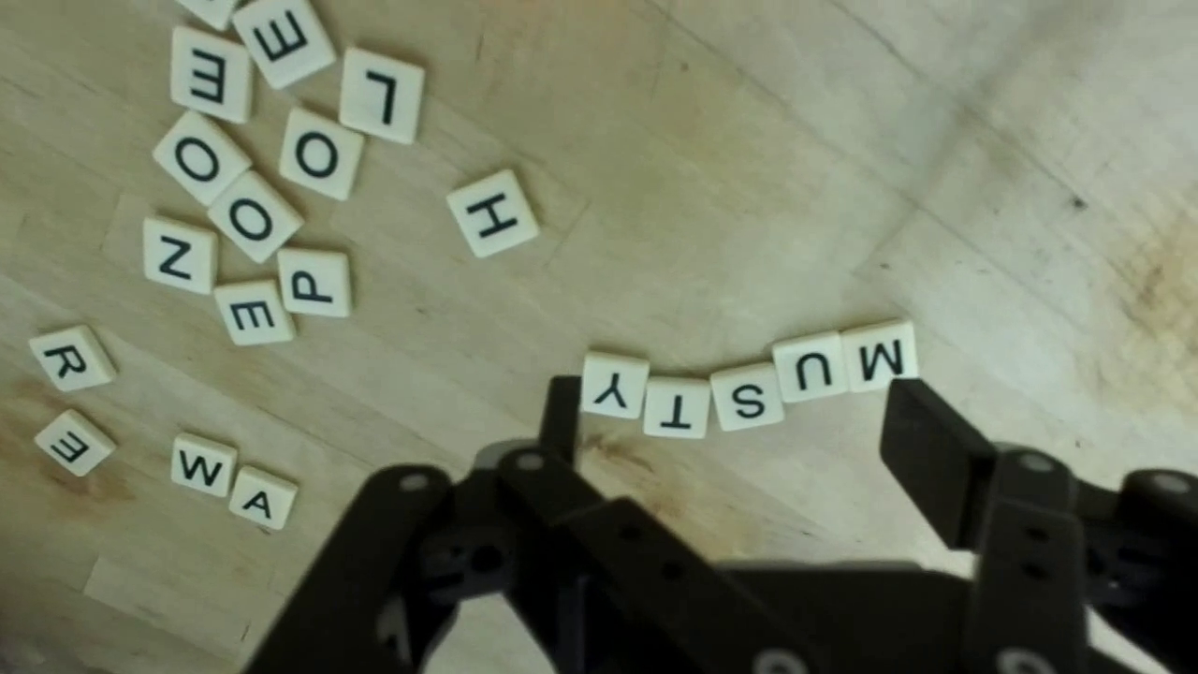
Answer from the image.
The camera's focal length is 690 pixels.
Prompt: I'd like the distance from the camera to the tile at (x=489, y=204). Give it in inches. A rough figure will do.
Response: 7 inches

